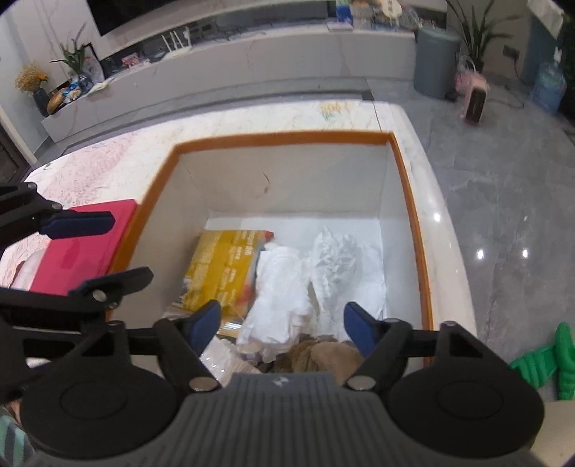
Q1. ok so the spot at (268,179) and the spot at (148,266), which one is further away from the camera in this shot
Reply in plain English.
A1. The spot at (268,179) lies farther out.

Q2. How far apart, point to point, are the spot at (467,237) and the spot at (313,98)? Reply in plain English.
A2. Just about 40.0 in.

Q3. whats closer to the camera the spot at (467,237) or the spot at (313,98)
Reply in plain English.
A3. The spot at (467,237).

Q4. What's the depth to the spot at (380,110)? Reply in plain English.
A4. Approximately 16.3 in.

